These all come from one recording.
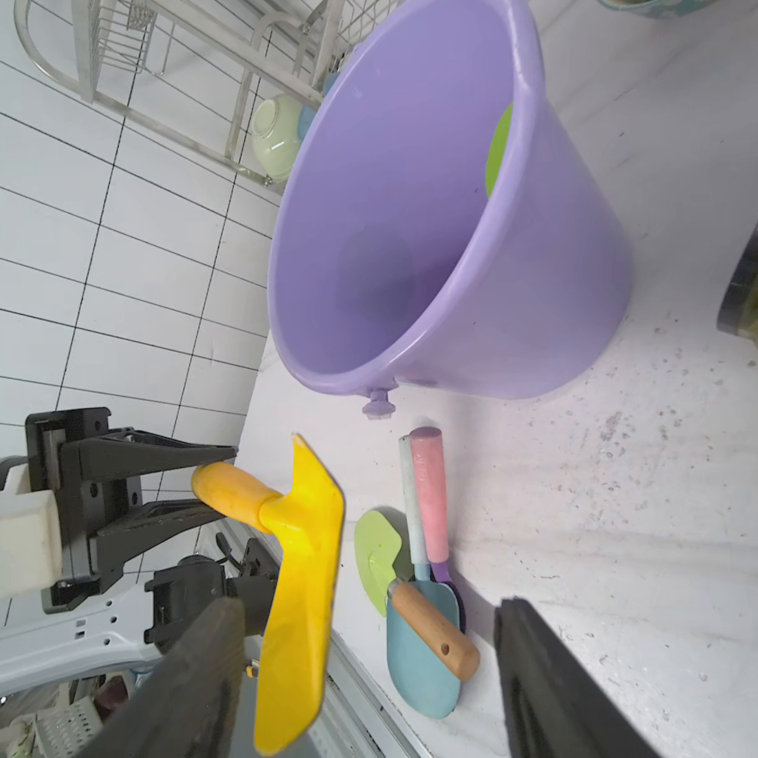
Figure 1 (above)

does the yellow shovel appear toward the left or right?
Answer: left
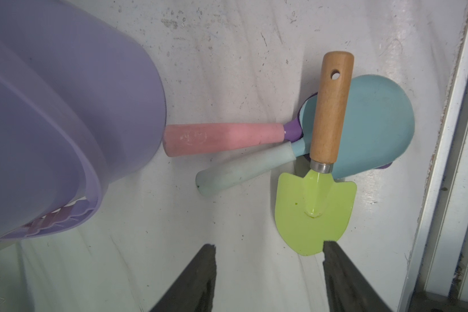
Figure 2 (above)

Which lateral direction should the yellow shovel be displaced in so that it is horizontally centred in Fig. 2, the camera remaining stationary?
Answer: left
